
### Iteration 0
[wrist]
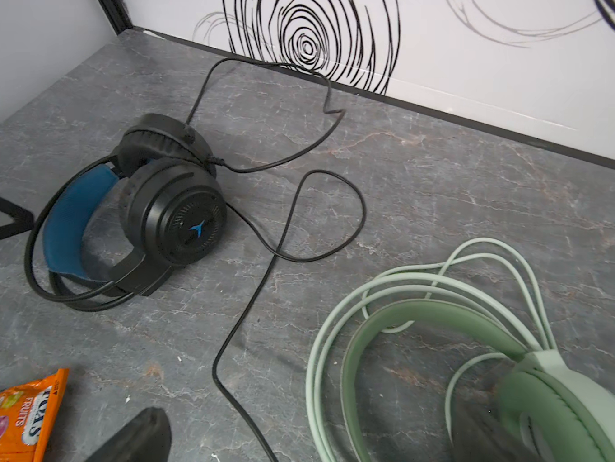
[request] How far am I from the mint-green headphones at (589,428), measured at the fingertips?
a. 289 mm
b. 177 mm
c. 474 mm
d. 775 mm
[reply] b. 177 mm

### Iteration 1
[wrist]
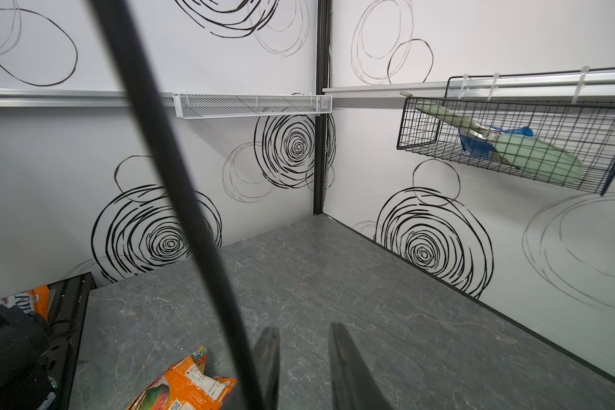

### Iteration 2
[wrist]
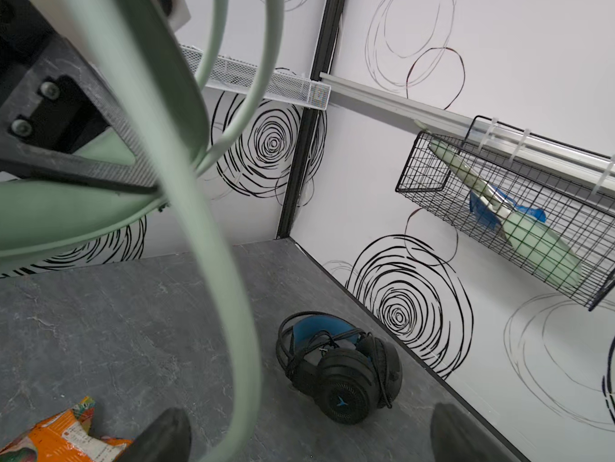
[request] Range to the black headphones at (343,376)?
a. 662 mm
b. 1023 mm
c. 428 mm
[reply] c. 428 mm
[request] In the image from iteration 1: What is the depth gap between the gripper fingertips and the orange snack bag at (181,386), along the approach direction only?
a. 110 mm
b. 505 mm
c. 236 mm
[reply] a. 110 mm
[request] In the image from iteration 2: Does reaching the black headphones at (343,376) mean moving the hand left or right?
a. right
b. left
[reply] a. right
